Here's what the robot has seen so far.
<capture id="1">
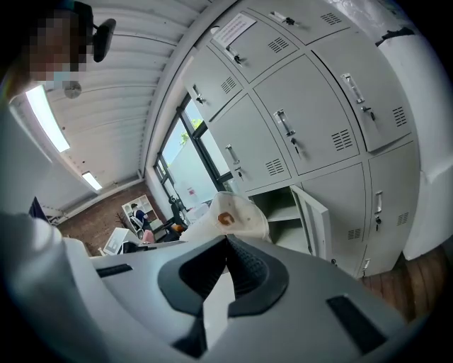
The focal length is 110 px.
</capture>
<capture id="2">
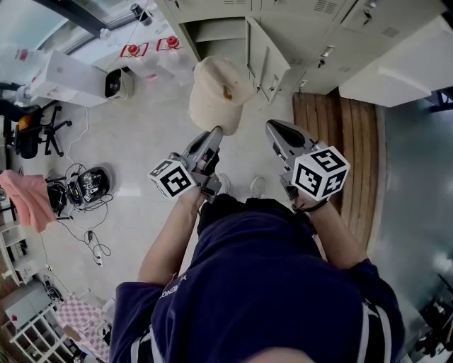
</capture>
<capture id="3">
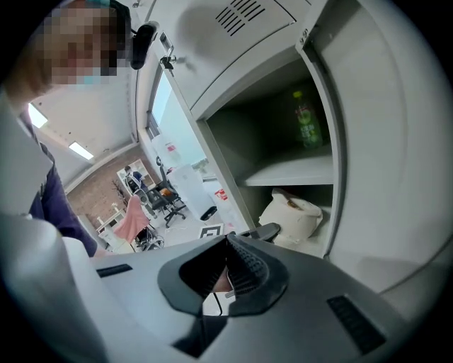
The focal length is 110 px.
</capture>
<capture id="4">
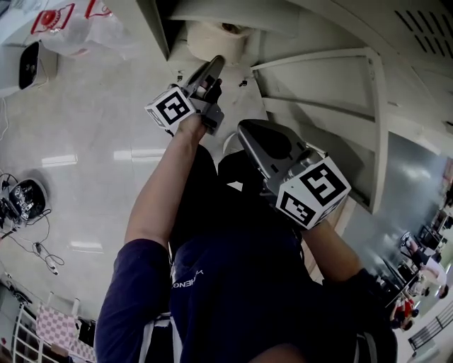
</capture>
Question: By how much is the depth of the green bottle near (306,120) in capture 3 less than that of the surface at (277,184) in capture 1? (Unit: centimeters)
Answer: 21.5 cm

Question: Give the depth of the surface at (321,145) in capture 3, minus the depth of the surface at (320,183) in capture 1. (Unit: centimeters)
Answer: -8.5 cm

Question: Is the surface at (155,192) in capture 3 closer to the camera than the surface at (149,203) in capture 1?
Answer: yep

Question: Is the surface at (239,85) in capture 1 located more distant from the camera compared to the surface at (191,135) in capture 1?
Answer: nope

